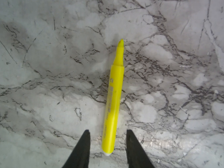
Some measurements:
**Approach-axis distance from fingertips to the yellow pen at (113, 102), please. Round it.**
About 3 centimetres, forward only.

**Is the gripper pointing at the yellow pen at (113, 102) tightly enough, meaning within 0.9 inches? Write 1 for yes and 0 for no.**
1

